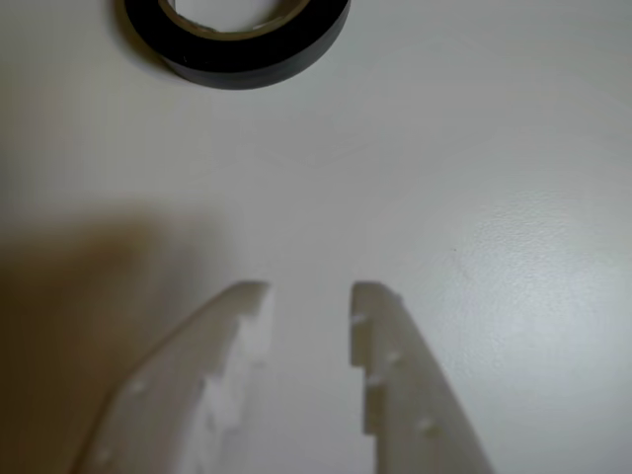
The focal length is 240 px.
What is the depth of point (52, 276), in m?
0.15
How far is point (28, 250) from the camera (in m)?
0.15
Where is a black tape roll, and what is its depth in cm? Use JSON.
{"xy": [240, 44], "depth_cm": 14.5}
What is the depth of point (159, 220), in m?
0.15
